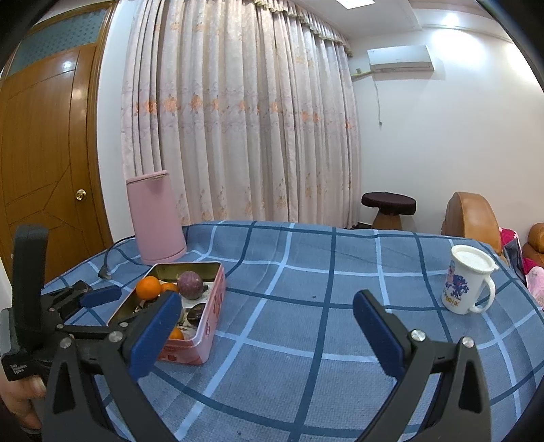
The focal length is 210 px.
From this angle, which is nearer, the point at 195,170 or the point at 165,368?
the point at 165,368

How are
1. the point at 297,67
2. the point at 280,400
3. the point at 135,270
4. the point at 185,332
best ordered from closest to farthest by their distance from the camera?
the point at 280,400, the point at 185,332, the point at 135,270, the point at 297,67

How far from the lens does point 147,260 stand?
481 millimetres

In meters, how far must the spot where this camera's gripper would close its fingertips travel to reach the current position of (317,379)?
0.16

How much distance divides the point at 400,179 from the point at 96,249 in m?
2.93

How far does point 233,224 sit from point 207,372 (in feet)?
1.33

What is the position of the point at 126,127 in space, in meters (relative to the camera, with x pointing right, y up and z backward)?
(-0.704, 0.537, -0.784)

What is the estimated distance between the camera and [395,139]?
76.86 inches

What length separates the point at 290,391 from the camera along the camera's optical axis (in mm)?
181

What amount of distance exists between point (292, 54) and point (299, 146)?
912 millimetres

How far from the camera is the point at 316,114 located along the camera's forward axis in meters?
1.70

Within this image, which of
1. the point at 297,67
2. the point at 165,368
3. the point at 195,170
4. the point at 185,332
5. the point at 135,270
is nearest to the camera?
the point at 165,368

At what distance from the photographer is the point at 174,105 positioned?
93.2 cm

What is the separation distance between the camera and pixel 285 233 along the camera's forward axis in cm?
50.3

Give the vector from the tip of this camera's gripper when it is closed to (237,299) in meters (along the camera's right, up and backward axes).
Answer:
(-0.051, -0.080, -0.221)

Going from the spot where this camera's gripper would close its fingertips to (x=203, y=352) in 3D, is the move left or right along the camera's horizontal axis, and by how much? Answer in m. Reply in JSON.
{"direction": "left", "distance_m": 0.078}

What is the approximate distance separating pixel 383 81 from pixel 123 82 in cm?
265.6

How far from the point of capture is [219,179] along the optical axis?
4.179ft

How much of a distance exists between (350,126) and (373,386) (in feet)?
8.28

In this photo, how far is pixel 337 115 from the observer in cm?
190.9

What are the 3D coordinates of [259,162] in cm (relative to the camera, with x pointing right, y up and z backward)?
(-4.5, 50.0, -142.7)

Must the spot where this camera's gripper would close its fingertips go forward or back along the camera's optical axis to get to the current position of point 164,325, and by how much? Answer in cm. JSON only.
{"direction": "back", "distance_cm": 4.3}

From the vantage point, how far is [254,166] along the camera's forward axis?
55.97 inches

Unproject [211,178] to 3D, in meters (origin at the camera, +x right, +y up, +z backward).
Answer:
(-0.338, 0.343, -1.248)

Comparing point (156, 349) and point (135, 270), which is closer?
point (156, 349)

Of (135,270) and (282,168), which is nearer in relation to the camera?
(135,270)

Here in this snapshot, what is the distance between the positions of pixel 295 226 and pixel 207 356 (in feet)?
1.20
